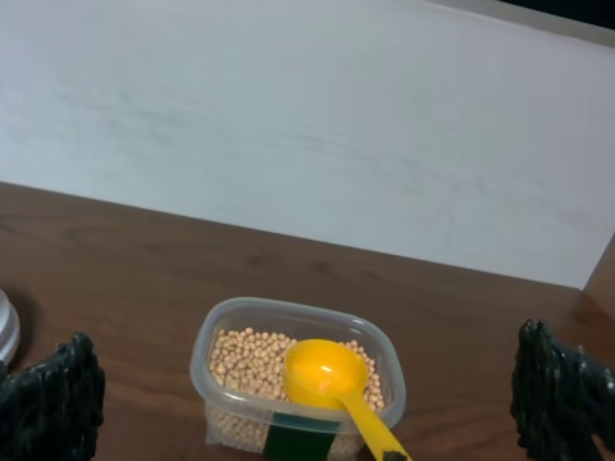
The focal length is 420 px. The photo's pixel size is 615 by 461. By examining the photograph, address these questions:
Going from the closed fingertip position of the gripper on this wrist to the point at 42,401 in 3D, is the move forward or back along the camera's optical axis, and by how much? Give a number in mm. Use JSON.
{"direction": "back", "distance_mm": 19}

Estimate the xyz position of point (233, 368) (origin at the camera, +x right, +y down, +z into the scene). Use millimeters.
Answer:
(-58, 107, 324)

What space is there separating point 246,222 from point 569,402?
587 mm

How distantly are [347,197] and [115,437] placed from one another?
44.0 cm

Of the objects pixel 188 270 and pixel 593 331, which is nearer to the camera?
pixel 188 270

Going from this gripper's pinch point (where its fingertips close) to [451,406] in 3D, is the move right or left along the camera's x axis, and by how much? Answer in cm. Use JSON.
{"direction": "right", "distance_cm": 13.9}

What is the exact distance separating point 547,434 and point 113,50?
59.7cm

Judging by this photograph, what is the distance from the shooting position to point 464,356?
47.4 centimetres

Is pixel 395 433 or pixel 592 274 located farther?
pixel 592 274

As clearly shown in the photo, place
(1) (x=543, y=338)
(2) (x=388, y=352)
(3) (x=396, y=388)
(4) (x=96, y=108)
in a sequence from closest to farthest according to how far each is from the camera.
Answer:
(1) (x=543, y=338) → (3) (x=396, y=388) → (2) (x=388, y=352) → (4) (x=96, y=108)

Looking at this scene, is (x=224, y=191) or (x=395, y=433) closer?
(x=395, y=433)

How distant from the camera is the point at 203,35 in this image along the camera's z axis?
20.60 inches

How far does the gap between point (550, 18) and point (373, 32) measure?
0.784 ft

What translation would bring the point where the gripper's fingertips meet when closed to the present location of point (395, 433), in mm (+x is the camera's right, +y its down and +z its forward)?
(77, 139, 261)

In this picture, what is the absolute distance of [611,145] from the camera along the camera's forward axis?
2.073 feet

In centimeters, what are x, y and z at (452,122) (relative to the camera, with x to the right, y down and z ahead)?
(20.8, -15.5, 59.8)

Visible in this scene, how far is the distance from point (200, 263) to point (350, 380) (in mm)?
284

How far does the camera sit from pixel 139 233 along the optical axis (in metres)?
0.559

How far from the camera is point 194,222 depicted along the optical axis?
0.622 m

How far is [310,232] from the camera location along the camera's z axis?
656 millimetres

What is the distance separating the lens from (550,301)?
0.660 m

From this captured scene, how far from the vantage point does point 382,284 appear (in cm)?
58.1

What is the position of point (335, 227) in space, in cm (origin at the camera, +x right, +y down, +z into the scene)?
(4.3, -0.5, 65.6)

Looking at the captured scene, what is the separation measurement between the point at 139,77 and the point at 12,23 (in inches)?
6.28

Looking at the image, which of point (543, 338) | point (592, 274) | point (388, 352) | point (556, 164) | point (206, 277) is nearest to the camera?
point (543, 338)

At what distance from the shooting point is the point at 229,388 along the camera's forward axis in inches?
10.68

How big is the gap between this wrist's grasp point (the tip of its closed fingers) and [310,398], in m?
0.211
